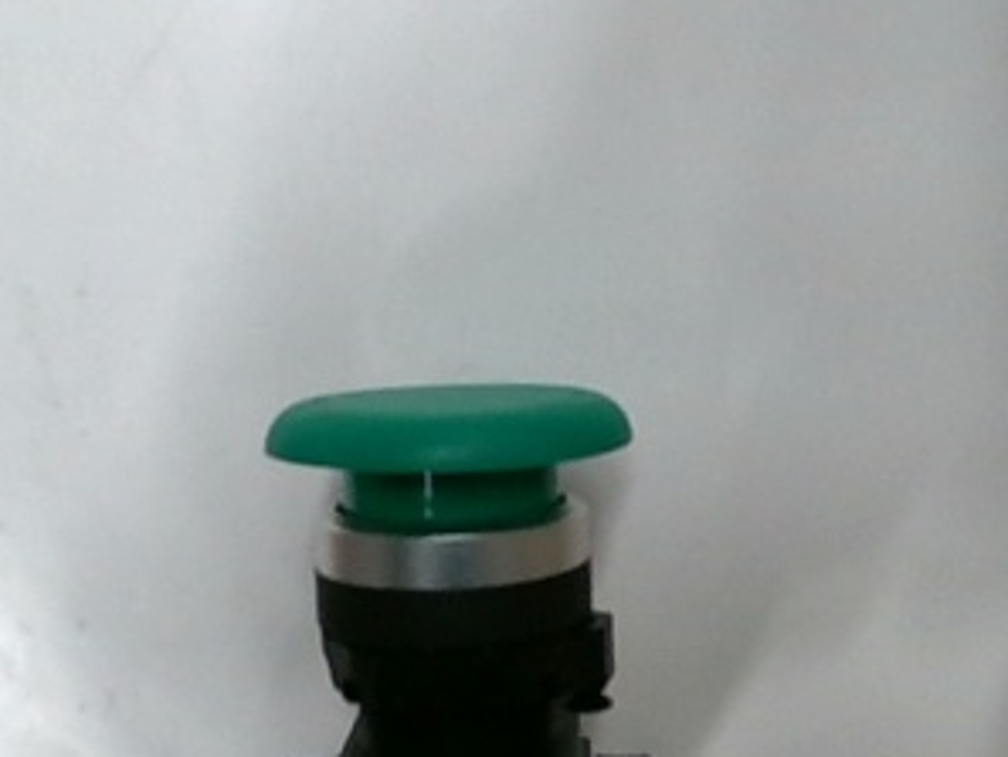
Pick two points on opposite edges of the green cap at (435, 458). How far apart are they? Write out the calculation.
Real size ≈ 2.9 cm
Edges: (283, 458), (575, 458)
Size in pixels = 575 - 283 = 292 px
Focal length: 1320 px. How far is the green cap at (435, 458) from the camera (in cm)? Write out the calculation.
Depth = focal length · real size / size in pixels = 1320 · 2.9 / 292 = 13.1 cm
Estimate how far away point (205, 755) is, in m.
0.18
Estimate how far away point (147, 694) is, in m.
0.18
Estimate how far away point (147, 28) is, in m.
0.17
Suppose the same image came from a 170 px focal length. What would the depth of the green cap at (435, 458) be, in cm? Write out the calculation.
Depth = focal length · real size / size in pixels = 170 · 2.9 / 292 = 1.7 cm
